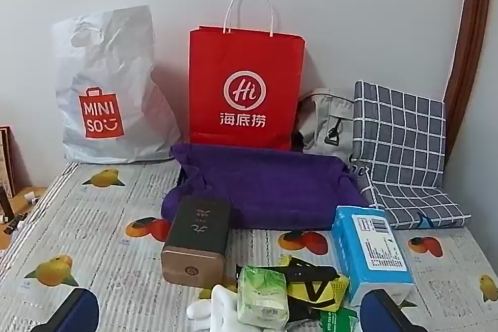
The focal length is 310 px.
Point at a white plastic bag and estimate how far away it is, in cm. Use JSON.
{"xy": [117, 118], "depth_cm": 54.1}
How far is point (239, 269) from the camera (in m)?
0.414
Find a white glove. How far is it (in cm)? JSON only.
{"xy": [216, 313], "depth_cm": 34.3}
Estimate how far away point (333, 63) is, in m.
0.682
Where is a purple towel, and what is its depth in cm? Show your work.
Location: (273, 189)
Opposite edges: (180, 183), (361, 196)
Size in the image = sqrt((361 - 180)**2 + (196 - 183)**2) = 181 px
Physical size ~ 33.6 cm
Depth = focal length * physical size / size in the image = 310 * 33.6 / 181 = 57.5 cm
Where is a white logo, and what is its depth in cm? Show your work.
Location: (248, 92)
Opposite edges: (223, 90), (266, 90)
Size in the image = 266 - 223 = 43 px
Physical size ~ 8.5 cm
Depth = focal length * physical size / size in the image = 310 * 8.5 / 43 = 61.3 cm
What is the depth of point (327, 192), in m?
0.602
